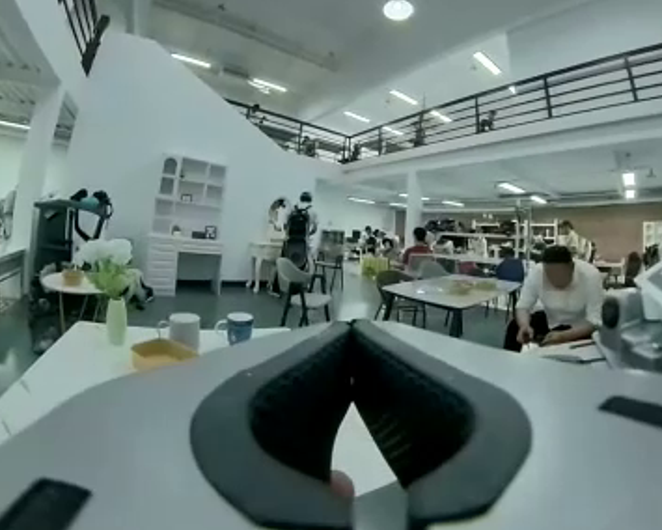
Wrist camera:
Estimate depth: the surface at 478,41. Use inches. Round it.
It's 133 inches away.
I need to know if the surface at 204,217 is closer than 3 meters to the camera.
no
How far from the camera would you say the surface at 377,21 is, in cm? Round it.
402 centimeters or so.
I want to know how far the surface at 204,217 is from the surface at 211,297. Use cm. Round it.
Roughly 116 centimeters.
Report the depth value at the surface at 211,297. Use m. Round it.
3.74 meters.
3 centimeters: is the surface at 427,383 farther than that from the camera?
yes
